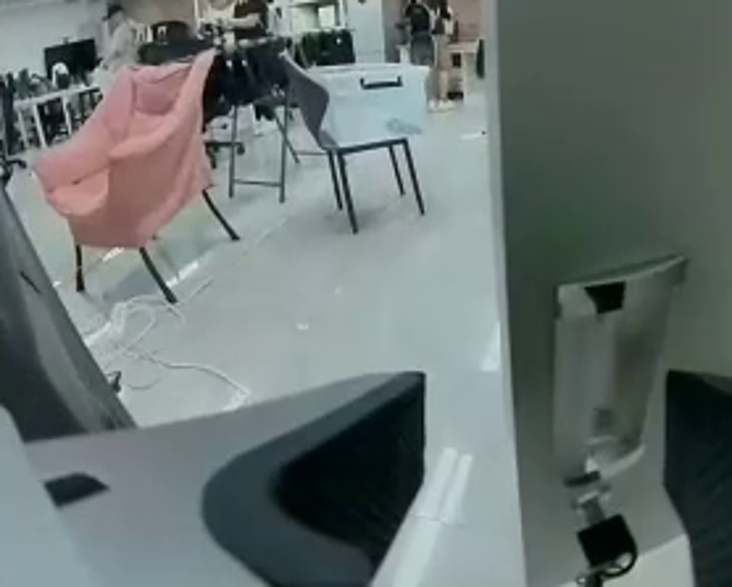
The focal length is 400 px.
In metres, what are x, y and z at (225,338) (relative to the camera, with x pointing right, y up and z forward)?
(-0.467, -0.155, 1.442)

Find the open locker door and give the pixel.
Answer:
[728,38]

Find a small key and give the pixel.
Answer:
(596, 546)

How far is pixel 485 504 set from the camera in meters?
0.817

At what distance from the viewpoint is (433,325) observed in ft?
4.235

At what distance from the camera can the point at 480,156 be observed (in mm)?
2508

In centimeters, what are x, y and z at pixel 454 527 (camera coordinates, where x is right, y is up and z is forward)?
(14.2, -48.3, 80.1)

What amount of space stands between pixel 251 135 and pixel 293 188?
5.335ft

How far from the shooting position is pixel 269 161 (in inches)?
121.16

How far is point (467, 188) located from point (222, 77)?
4.435 feet

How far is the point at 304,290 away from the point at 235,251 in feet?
1.767

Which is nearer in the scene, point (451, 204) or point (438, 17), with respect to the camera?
point (451, 204)

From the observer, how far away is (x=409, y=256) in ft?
5.373

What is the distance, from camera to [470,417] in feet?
3.256

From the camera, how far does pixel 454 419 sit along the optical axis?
0.999 m

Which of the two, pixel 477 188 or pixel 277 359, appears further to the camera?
pixel 477 188

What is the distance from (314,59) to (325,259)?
4.213ft

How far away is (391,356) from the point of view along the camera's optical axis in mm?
1222

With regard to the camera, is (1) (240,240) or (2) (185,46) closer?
(1) (240,240)
